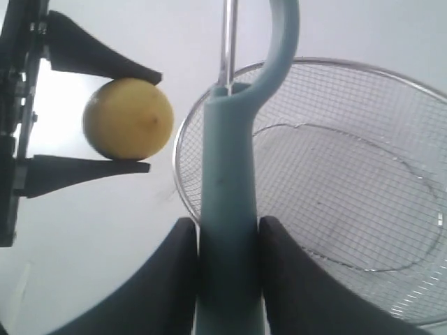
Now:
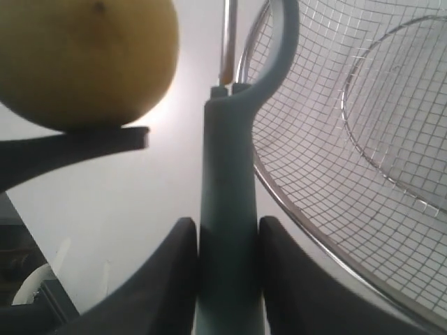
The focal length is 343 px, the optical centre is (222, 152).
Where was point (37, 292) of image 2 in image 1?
out of view
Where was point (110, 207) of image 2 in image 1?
[39, 217]
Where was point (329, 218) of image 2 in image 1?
hidden
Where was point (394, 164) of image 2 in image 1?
[259, 202]
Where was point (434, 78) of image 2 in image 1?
[284, 158]
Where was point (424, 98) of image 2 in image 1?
[278, 168]
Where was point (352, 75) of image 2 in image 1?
hidden
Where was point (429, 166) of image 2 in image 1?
[275, 205]
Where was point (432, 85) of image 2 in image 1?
[282, 161]
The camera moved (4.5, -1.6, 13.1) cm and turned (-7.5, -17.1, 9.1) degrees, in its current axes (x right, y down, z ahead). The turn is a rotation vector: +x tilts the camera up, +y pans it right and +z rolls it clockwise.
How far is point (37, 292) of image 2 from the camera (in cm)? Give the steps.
In image 1: out of view, so can't triangulate
Depth by eye ≈ 42.6 cm
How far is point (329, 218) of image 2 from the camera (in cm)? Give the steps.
In image 1: hidden, so can't triangulate
Depth by eye ≈ 23.4 cm
